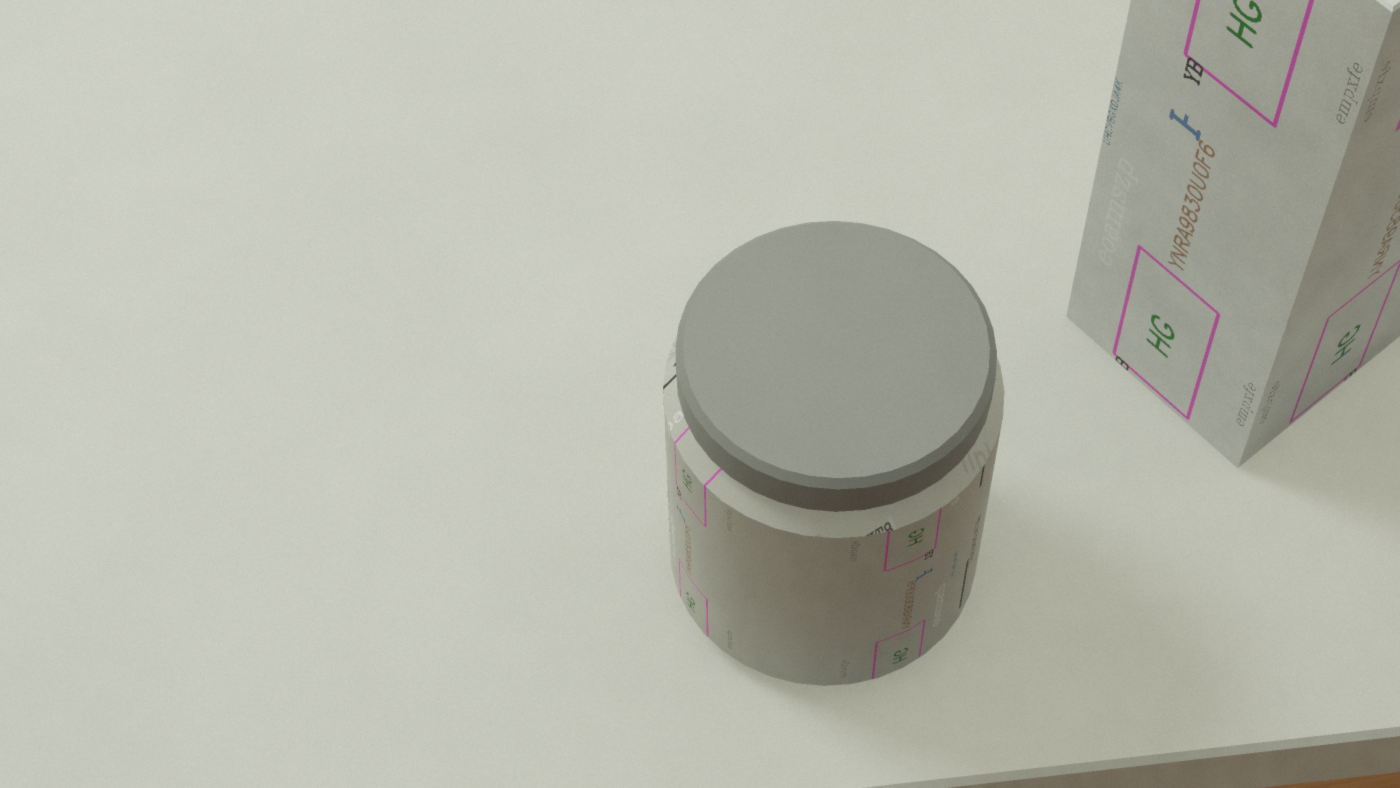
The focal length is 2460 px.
Between the jar at [830, 450] and pixel [1095, 109], the greater distance from the camera belongs to pixel [1095, 109].
Pixel [1191, 248] sits 676mm from the camera.
The image puts pixel [1269, 739] at a depth of 679mm.
The z-distance from the camera to pixel [752, 438] is 604mm.
